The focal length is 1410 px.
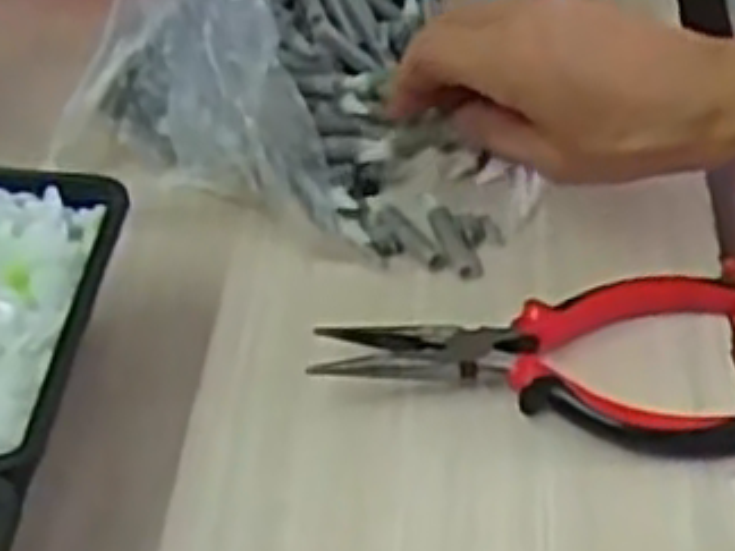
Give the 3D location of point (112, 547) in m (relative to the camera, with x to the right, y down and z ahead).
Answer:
(-0.086, 0.091, 0.478)

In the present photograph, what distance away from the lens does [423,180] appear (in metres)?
0.592

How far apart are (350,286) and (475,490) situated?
0.354 ft

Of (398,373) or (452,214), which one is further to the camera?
(452,214)

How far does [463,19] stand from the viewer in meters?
0.539

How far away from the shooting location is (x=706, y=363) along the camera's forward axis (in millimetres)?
504

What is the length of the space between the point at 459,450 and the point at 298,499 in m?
0.057

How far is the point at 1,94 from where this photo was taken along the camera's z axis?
26.82 inches

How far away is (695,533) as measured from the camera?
0.447 m

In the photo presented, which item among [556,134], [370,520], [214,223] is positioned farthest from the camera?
[214,223]

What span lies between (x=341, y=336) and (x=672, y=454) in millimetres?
127

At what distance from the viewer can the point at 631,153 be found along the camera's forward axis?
19.77 inches

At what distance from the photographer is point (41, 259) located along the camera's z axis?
50.0cm

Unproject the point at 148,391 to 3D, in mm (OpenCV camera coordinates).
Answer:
(-82, 43, 530)

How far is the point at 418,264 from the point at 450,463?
101 mm

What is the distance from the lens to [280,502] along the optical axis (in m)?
0.483

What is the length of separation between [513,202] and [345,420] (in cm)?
12.5

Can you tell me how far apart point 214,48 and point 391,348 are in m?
0.161

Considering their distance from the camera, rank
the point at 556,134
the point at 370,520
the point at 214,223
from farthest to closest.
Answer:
the point at 214,223 > the point at 556,134 > the point at 370,520

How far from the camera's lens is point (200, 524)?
48.2 centimetres

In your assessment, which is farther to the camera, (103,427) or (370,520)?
(103,427)

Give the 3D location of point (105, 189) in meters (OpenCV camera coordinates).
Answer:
(-0.096, -0.032, 0.522)

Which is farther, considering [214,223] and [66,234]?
[214,223]
